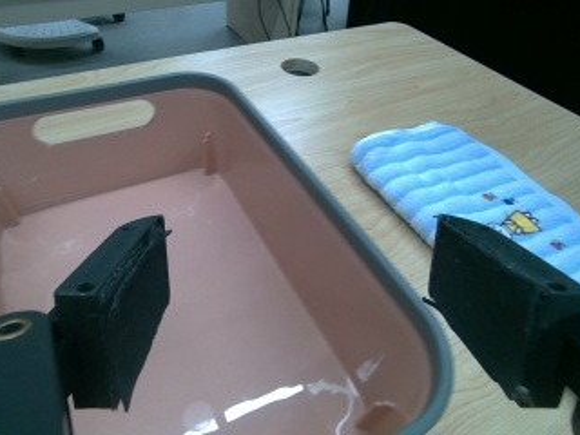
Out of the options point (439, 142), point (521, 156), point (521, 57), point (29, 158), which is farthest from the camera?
point (521, 57)

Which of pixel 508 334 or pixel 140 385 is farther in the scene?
pixel 140 385

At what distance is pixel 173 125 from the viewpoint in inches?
11.90

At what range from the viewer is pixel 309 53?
53.6cm

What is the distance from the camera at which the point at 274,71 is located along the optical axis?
1.609 ft

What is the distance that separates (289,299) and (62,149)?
0.639 feet

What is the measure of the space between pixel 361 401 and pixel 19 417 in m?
0.21

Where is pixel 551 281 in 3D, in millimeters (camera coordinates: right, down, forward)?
(45, 11, 71)

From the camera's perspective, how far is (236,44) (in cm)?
185.5

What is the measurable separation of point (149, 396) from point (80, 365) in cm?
16.8

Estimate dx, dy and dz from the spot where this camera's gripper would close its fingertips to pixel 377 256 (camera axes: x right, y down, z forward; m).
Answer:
(0.039, 0.010, 0.070)

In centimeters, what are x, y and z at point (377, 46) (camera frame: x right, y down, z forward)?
(12.5, -24.7, 57.7)

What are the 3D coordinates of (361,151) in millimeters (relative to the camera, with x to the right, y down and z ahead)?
(62, -58, 353)

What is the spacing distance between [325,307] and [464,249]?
15.3 centimetres

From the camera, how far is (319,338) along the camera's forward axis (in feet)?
0.80

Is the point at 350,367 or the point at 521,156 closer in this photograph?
the point at 350,367

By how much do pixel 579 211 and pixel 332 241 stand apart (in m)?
0.28

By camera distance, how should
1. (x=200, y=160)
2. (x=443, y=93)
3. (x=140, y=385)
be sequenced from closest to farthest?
(x=140, y=385) → (x=200, y=160) → (x=443, y=93)

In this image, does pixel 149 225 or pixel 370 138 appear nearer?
pixel 149 225

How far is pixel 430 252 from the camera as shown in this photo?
30.9 centimetres

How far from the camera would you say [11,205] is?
0.27 m

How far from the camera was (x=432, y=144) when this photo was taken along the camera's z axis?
1.250ft

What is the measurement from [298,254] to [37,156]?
197 millimetres

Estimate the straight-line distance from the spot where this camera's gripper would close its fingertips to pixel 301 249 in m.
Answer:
0.13

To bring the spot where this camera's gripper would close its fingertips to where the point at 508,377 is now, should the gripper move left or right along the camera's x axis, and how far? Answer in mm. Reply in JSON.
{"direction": "right", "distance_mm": 40}

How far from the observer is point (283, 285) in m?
0.27

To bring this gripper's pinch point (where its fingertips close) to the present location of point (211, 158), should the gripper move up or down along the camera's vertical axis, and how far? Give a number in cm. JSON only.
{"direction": "up", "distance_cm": 5.7}
